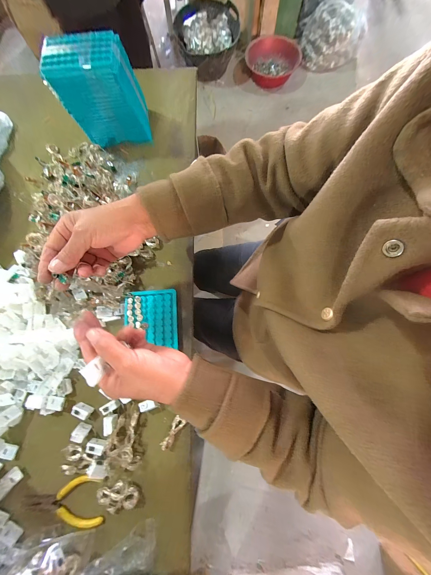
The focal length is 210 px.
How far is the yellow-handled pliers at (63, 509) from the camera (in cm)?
30.8
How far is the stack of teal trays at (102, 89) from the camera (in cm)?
41.5
